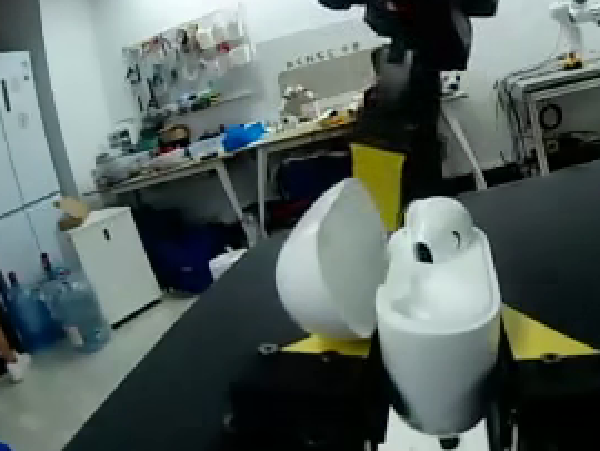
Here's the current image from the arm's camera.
- Point (132,7) or point (336,372), which one's closer?
- The closer one is point (336,372).
- In three-dimensional space, how far apart are point (496,172) and point (132,7)? Measure in m.
- ~3.14 metres
- Tell me if point (356,307) is farther away than point (330,167).
- No
- When you look at this photo, can you tell me which of the two, point (205,61) or point (496,172), is positioned farther away from the camera that took it?
- The more distant is point (205,61).
- How far from the camera would you say point (292,74) is? Measure in m.
- That's 3.10 metres.
- how far away is point (356,307) from point (205,61)
Measure in m.
- About 3.49 metres.
